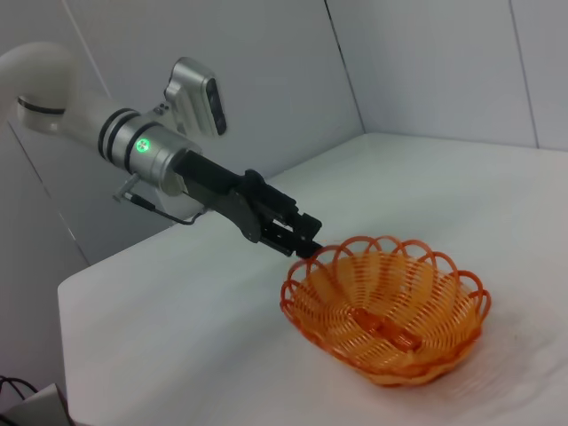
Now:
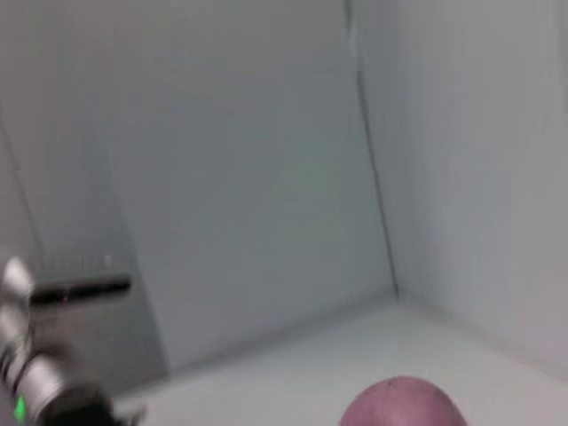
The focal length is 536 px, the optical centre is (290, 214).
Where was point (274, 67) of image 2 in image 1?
out of view
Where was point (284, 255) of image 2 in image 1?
[253, 109]
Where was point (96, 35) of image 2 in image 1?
out of view
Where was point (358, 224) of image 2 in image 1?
[318, 73]
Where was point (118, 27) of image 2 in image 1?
out of view
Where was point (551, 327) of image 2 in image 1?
[489, 111]
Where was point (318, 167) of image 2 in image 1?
[272, 19]
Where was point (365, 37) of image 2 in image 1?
out of view
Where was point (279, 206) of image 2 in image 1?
[241, 62]
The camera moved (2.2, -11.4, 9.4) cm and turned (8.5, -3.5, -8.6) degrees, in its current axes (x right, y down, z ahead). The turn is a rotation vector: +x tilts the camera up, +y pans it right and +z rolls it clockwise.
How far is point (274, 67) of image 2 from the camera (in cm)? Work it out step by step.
Same point in image 1: out of view, so can't triangulate
Estimated depth ~ 82.0 cm
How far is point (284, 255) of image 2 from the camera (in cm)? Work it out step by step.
Same point in image 1: (253, 109)
Lens distortion: small
Corrected for the turn = (253, 109) rotated by (-8.5, 3.5, 8.6) degrees = (296, 188)
Shift in y = 188 - 255 = -67 px
Pixels from centre = 188 - 214 = -26 px
Depth = (focal length * move down - pixels from centre * move ahead) / shift = (536 * (-11.4) - (-26) * 9.4) / (-67) = (-6110.4 - (-244.4)) / (-67) = -5866 / (-67) = 87.6 cm
